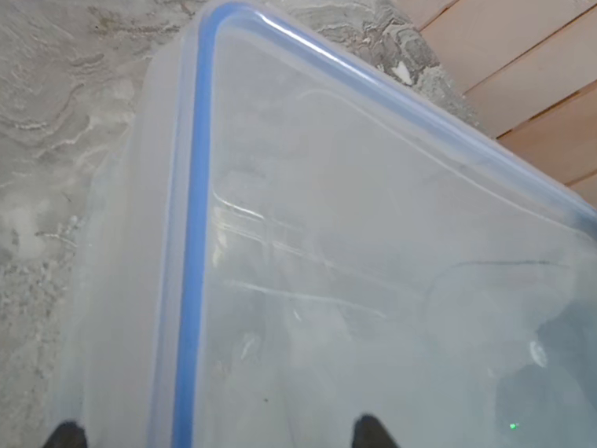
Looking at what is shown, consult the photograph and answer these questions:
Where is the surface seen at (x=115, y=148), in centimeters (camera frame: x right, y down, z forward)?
(-7.2, -2.7, 19.5)

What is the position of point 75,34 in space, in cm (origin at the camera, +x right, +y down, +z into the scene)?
(-9.2, -7.3, 19.9)

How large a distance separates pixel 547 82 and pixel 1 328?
0.47 m

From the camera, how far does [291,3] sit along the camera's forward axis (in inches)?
12.57

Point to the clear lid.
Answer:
(422, 234)

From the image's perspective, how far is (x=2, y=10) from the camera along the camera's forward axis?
0.591 feet

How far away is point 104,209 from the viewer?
0.605 ft

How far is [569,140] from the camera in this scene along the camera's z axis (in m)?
0.51

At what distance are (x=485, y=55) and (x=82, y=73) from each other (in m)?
0.40

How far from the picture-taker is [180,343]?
0.338ft

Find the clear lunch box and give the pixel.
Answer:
(115, 284)

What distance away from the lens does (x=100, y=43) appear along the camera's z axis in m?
0.21

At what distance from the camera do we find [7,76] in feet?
0.57

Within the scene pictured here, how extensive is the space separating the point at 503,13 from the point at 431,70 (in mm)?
107

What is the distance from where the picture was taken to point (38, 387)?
152 millimetres
